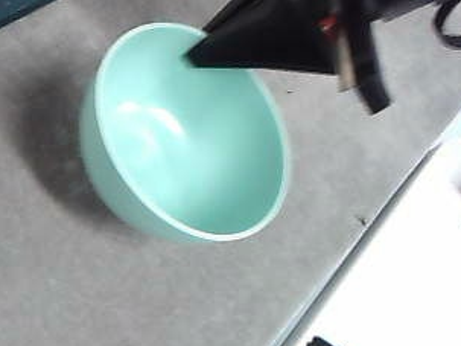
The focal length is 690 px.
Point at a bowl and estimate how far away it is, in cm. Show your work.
Location: (186, 157)
Opposite edges: (79, 132), (285, 132)
Size in pixels = 285 - 79 = 206 px
Physical size ≈ 11.9 cm
Depth = focal length * physical size / size in pixels = 690 * 11.9 / 206 = 39.9 cm
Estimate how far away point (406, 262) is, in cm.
48.6
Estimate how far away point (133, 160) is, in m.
0.416
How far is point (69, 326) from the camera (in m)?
0.367
